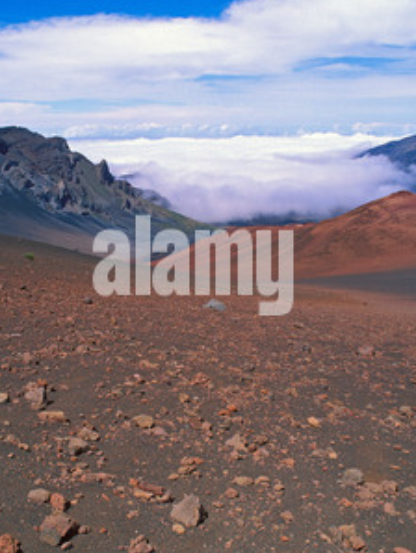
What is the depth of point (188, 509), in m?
4.246
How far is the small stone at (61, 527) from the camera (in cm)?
393.8
